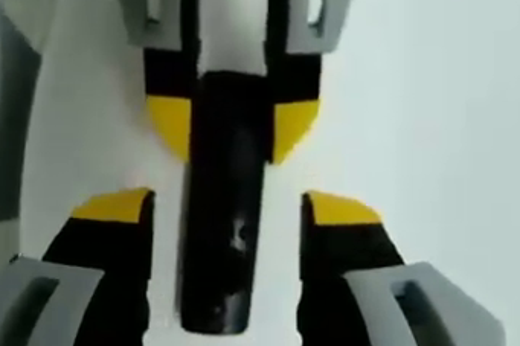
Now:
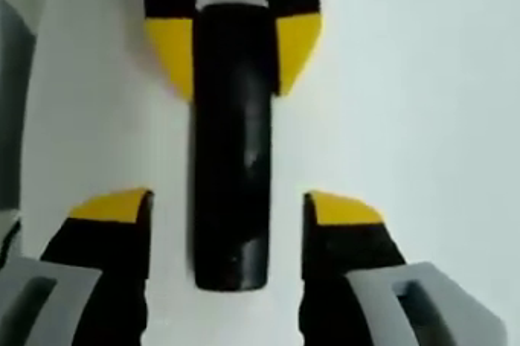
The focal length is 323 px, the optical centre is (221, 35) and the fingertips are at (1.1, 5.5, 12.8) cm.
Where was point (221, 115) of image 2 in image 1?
[215, 179]
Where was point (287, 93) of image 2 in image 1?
[281, 162]
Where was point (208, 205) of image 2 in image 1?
[198, 258]
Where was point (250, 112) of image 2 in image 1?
[243, 178]
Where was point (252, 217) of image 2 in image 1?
[236, 275]
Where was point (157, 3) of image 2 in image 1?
[157, 81]
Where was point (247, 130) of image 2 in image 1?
[239, 194]
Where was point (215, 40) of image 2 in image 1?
[213, 110]
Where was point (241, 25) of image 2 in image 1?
[240, 97]
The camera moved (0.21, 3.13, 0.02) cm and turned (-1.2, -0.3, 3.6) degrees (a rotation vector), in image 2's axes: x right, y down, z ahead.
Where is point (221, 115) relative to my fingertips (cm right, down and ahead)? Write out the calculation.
In image 1: (215, 179)
Lens distortion: too large to triangulate
Depth by eye ≈ 15.2 cm
Right of the camera = (x - centre x) · depth / focal length = (221 - 221) · 15.2 / 323 = 0.0 cm
Down from the camera = (y - centre y) · depth / focal length = (115 - 35) · 15.2 / 323 = 3.8 cm
From the fingertips = (right, down, depth) - fingertips = (0.0, 3.8, 15.2) - (1.1, 5.5, 12.8) = (-1.1, -1.7, 2.4) cm
Would closing now pinch that exact spot? no
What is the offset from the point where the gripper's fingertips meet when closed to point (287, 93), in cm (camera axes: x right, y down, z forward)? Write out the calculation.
In image 1: (281, 162)
Lens distortion: too large to triangulate
Depth by eye ≈ 16.0 cm
Right of the camera = (x - centre x) · depth / focal length = (287 - 221) · 16.0 / 323 = 3.3 cm
Down from the camera = (y - centre y) · depth / focal length = (93 - 35) · 16.0 / 323 = 2.9 cm
From the fingertips = (right, down, depth) - fingertips = (3.3, 2.9, 16.0) - (1.1, 5.5, 12.8) = (2.2, -2.6, 3.2) cm
Would closing now pinch that exact spot? no
